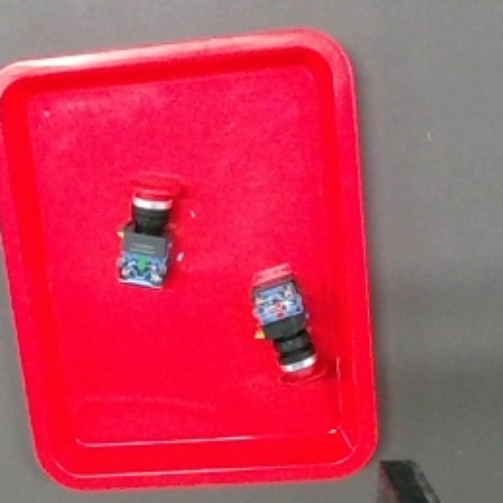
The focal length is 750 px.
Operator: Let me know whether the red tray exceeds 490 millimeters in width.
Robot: No
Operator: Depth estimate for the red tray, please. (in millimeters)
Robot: ~595 millimeters
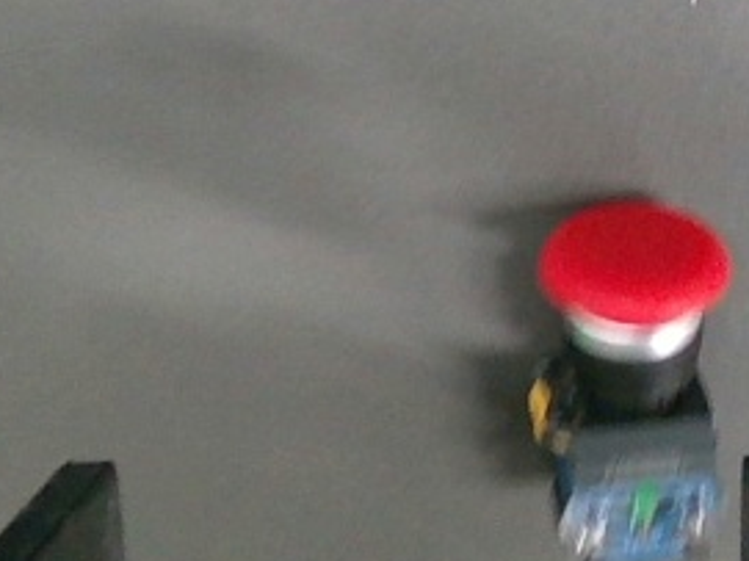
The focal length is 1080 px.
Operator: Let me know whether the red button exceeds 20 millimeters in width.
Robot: Yes
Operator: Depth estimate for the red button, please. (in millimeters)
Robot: ~216 millimeters
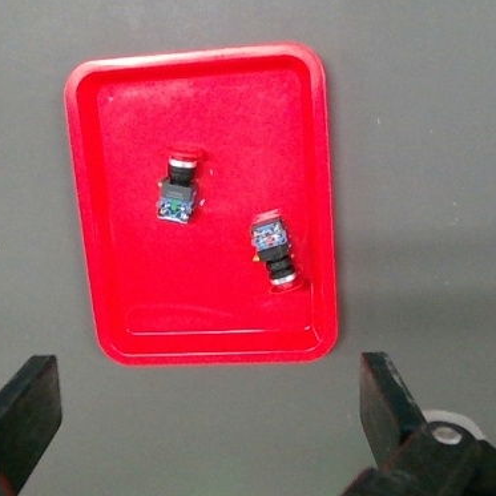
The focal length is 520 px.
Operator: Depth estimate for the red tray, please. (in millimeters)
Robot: ~581 millimeters
